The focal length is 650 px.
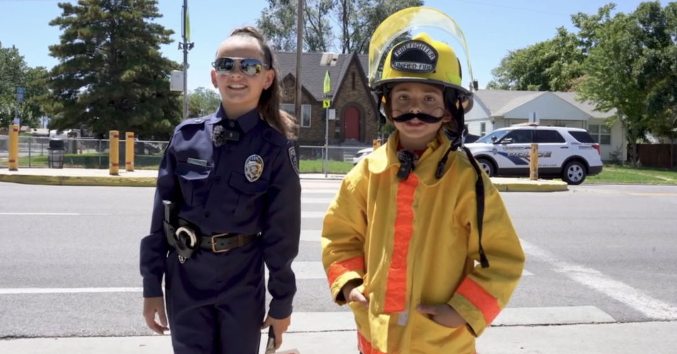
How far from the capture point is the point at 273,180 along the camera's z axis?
2.54 m

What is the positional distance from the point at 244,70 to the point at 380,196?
808 mm

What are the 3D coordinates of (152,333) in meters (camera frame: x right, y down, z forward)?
(-1.37, 1.15, 4.80)

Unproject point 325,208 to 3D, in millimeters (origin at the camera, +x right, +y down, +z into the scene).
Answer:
(-230, 561, 11537)

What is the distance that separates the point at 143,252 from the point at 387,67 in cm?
118

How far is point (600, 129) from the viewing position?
39.4m

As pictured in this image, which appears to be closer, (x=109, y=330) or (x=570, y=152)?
(x=109, y=330)

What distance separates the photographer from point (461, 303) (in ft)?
6.77

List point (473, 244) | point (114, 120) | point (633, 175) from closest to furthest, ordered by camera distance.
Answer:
point (473, 244) < point (633, 175) < point (114, 120)

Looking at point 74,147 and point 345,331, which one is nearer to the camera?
point 345,331

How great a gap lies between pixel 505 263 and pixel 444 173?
1.14ft

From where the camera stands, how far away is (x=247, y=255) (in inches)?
99.0

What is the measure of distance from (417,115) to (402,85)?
5.1 inches

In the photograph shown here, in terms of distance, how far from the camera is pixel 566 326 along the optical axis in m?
5.27

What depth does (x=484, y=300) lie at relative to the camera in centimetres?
206

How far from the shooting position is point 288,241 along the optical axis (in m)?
2.52

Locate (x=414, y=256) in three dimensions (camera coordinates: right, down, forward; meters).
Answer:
(0.25, 0.26, 2.13)

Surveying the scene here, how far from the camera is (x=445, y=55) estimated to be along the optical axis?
2275mm

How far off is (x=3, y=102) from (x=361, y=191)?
192ft

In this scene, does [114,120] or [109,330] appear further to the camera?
[114,120]

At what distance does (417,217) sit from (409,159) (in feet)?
0.64

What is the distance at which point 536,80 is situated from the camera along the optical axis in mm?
65753

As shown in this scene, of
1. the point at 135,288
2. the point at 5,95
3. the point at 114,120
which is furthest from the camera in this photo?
the point at 5,95
